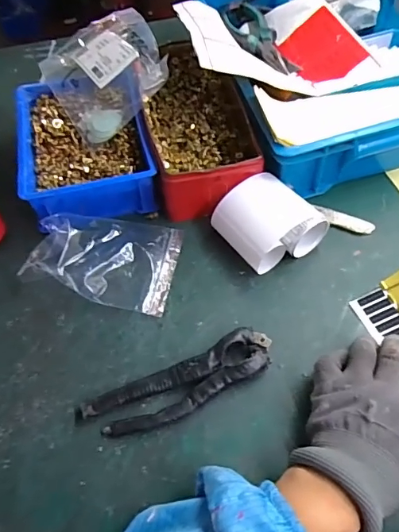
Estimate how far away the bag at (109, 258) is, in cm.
47.1
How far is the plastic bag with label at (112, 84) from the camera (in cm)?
55.6
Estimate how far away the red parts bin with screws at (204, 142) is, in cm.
54.9
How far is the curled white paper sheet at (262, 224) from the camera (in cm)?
46.7
